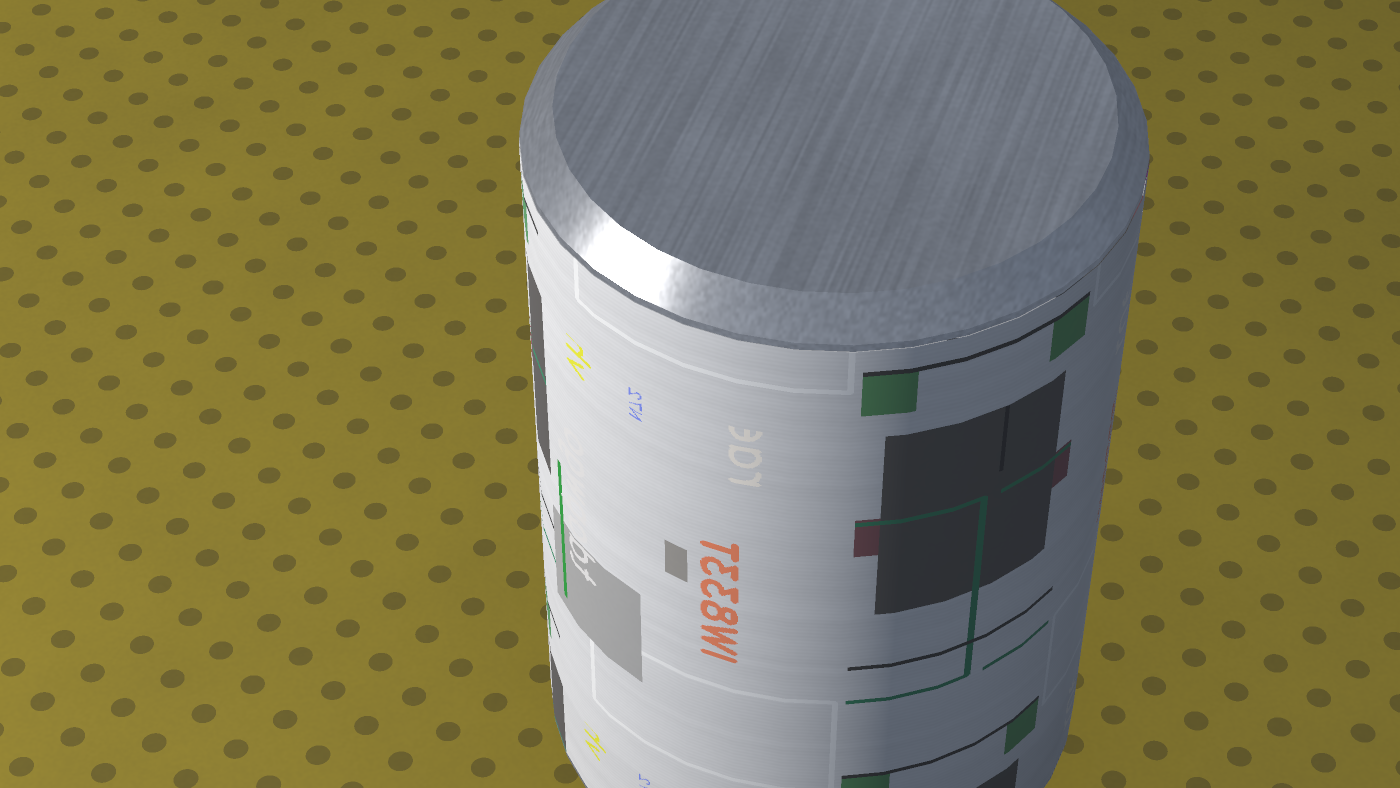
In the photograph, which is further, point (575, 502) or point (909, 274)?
point (575, 502)

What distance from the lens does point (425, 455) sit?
0.45 meters

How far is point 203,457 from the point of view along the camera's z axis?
0.45 metres

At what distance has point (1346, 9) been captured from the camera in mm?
532

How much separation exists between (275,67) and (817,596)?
0.21 m

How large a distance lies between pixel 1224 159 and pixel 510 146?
0.404ft

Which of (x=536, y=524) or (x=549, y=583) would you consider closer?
(x=549, y=583)

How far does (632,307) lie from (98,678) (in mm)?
135

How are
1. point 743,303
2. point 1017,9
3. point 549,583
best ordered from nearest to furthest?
point 743,303 → point 1017,9 → point 549,583

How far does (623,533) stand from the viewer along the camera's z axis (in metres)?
0.35

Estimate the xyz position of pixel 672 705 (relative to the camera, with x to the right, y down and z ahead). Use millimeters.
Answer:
(-3, 39, 369)

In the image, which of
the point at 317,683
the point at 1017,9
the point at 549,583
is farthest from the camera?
the point at 317,683

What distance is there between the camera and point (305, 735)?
413 mm

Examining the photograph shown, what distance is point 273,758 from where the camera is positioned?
0.41 m

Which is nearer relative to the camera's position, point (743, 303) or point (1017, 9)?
point (743, 303)

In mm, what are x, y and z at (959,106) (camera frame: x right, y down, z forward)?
(30, -34, 339)

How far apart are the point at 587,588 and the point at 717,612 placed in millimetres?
23

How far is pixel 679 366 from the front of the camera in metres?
0.33

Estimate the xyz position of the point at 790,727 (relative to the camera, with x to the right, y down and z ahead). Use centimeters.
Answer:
(1.1, 4.2, 36.4)

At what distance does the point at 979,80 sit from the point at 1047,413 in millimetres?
40

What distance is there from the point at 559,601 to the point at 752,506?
5.3 centimetres

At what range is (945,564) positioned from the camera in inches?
13.61

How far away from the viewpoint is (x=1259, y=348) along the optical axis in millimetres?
469
